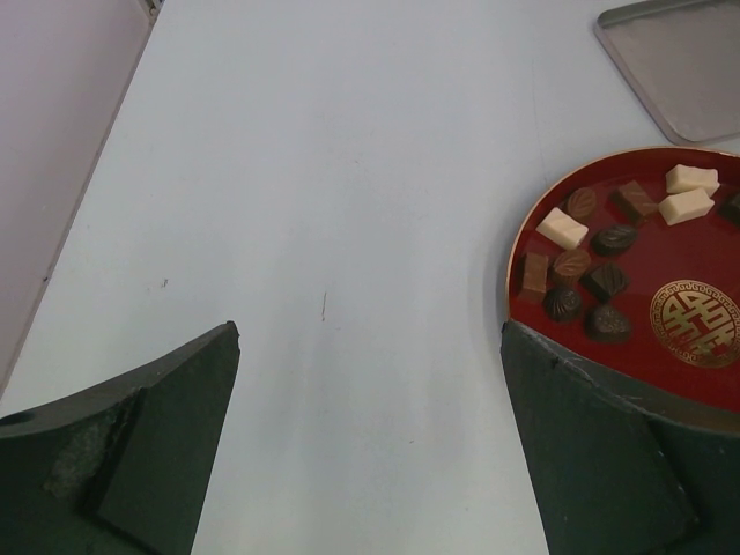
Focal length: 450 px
To move the red plate located at x=682, y=266 to the centre of the picture, should it be slid left or right?
a. right
b. left
Answer: b
If arms enter from the left and right edges of the photo and the nearer arm always does the grasp, should the left arm take the red plate located at x=682, y=266?
a. no
b. yes
Answer: a
